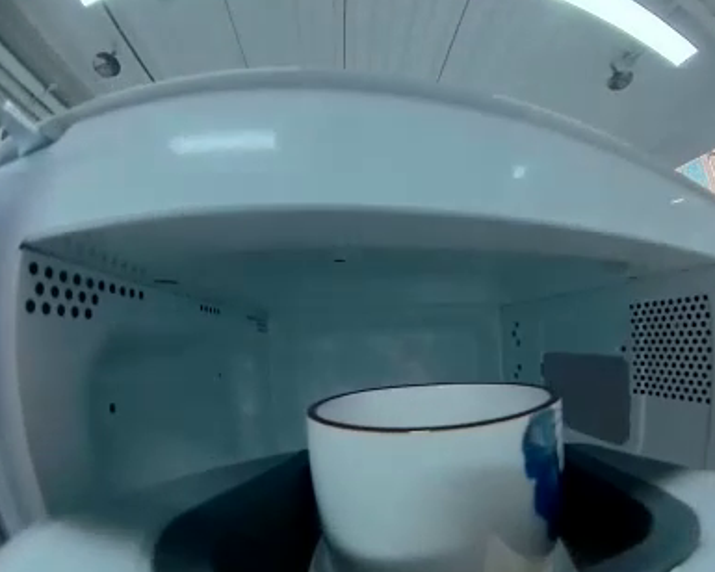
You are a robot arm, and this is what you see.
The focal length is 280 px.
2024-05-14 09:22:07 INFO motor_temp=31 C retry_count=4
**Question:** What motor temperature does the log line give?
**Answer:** 31 C

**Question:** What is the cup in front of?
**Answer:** The cup is in front of the open inside of a microwave.

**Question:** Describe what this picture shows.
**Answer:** A gripper's-eye view of a white cup with a dark rim and a blue design in front of the open, empty-looking interior of a white microwave, with ceiling lights above.

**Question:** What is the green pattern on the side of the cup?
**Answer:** The pattern is blue, not green.

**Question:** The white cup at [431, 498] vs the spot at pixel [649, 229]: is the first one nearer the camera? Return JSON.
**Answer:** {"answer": true}

